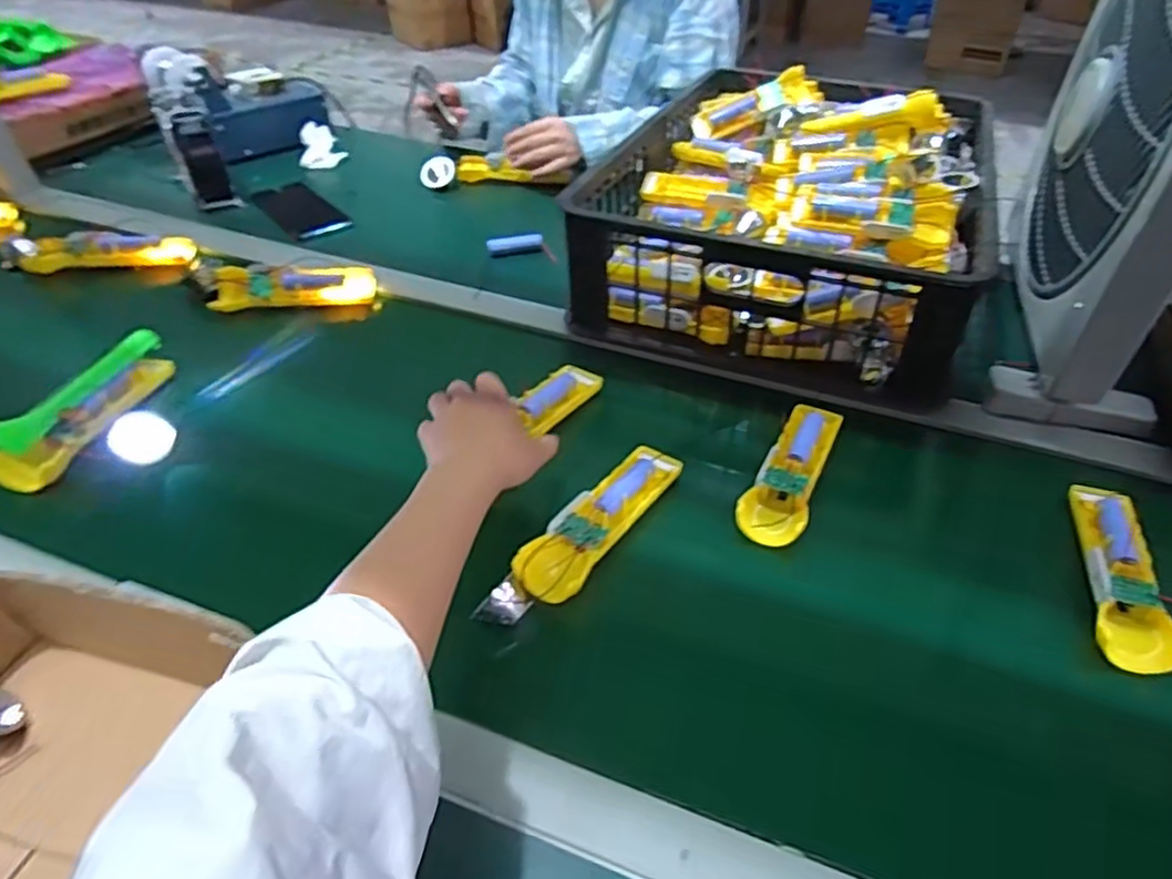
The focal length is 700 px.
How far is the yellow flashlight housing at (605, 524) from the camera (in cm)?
54.5
